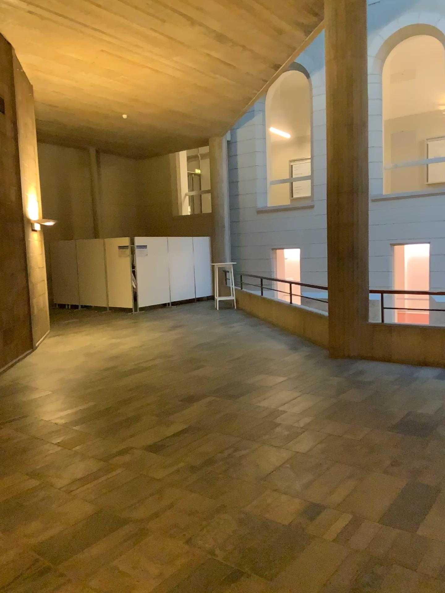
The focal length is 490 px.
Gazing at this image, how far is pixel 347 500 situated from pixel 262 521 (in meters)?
0.56

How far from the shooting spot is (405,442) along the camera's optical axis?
12.4 feet

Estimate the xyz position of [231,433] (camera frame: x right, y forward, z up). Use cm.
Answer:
(8, 408, -119)

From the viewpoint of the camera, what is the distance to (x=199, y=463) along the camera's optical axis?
3527 millimetres

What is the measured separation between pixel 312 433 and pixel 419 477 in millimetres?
980

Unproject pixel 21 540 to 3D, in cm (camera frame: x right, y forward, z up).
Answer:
(-108, 265, -135)

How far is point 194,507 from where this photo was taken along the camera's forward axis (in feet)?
9.60

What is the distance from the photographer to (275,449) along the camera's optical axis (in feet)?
12.2

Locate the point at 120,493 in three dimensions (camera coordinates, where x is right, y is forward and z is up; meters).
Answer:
(-0.64, 3.12, -1.29)

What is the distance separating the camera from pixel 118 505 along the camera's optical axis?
117 inches

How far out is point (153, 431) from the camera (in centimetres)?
416

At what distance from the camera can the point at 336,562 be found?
2391 millimetres

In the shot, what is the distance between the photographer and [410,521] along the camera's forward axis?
2713 mm

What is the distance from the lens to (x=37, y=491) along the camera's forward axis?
10.5 feet
